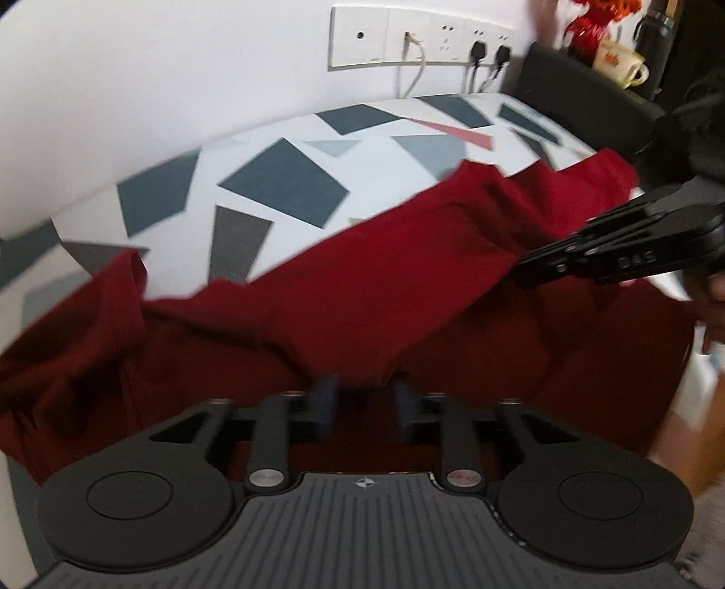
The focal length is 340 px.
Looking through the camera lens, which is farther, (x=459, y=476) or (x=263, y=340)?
(x=263, y=340)

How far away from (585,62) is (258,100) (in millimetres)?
621

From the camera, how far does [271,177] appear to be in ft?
1.01

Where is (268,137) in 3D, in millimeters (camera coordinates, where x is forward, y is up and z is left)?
(353, 189, 113)

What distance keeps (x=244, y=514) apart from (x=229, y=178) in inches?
12.59

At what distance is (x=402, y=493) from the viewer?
0.06m

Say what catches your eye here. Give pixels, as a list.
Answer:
- dark red garment (362,295)
- mug (621,63)

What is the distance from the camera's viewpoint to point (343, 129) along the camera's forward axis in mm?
378

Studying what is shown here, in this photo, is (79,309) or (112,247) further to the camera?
(112,247)

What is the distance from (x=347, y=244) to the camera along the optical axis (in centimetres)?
24.4

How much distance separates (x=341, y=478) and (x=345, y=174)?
1.004 feet

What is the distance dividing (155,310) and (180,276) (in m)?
0.05

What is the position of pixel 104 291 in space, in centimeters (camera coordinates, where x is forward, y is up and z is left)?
(17.8, 0.6, 17.4)

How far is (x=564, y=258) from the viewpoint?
19.2 centimetres

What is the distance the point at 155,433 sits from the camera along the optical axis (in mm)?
72

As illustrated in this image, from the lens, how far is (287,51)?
31.7cm

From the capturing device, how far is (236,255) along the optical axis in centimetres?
24.7

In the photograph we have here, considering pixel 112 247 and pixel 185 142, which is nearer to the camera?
pixel 112 247
